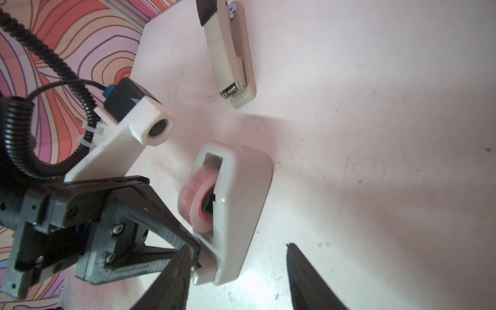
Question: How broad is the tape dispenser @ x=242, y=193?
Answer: around 0.074 meters

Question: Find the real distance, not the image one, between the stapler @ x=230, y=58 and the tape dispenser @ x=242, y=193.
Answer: around 0.131 meters

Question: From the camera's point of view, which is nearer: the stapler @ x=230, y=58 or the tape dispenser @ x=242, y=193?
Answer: the tape dispenser

